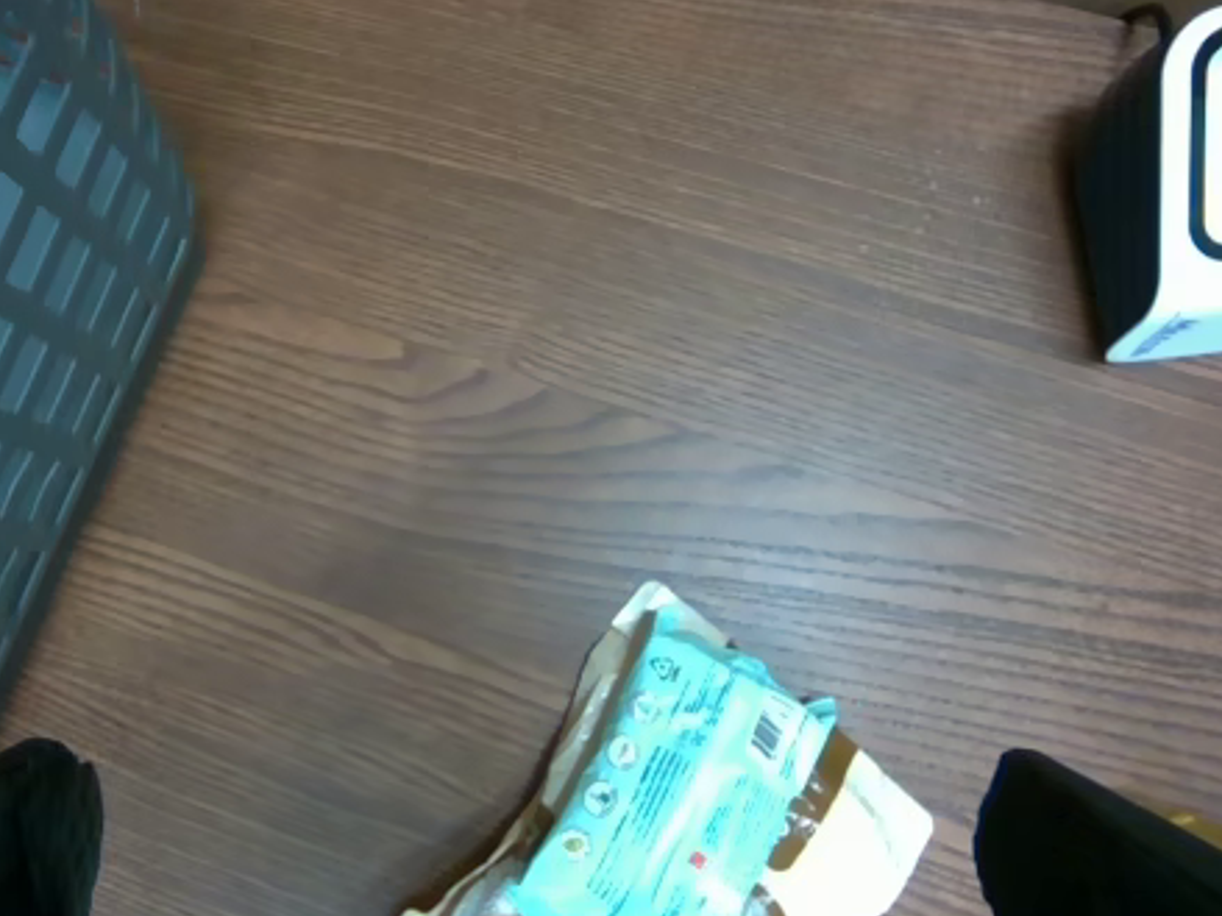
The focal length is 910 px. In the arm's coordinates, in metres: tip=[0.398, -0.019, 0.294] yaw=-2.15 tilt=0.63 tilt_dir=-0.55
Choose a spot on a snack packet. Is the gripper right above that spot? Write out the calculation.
Snack packet: pixel (700, 806)
Where the gripper would land: (528, 675)
Error right in the picture ≈ 0.064 m
Error up in the picture ≈ -0.045 m
Picture right, in the arm's axes = (cos(yaw), sin(yaw)) = (cos(-2.15), sin(-2.15)) = (-0.547, -0.837)
Picture up, in the arm's axes = (-sin(yaw), cos(yaw)) = (0.837, -0.547)
Move = error right * picture right + error up * picture up = 0.064 * (-0.547, -0.837) + (-0.045) * (0.837, -0.547) = (-0.073, -0.029) m
New position = tip + move = (0.398, -0.019) + (-0.073, -0.029) = (0.325, -0.048) m
Distance to move = sqrt((-0.073)^2 + (-0.029)^2) = 0.079 m
Lined up (within 0.02 m)? 0.079 >= 0.02, so no
